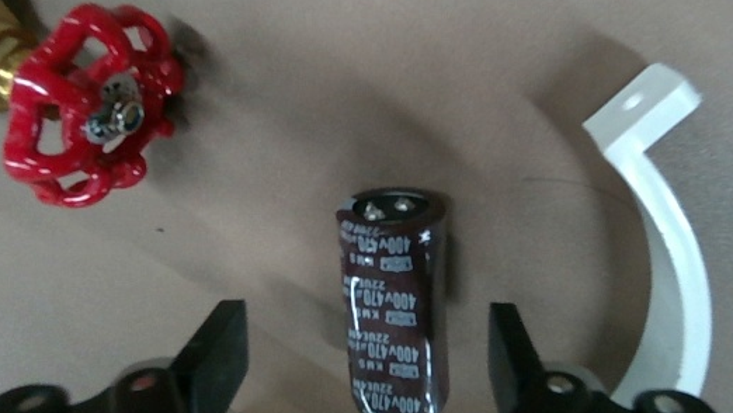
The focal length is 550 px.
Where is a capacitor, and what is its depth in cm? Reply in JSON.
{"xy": [391, 228], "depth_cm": 14.1}
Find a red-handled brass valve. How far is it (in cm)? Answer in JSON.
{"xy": [107, 103], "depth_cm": 12.4}
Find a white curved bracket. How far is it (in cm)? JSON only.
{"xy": [659, 99], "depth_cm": 13.3}
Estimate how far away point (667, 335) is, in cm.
15.6
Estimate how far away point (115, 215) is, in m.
0.170
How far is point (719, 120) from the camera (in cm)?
15.1
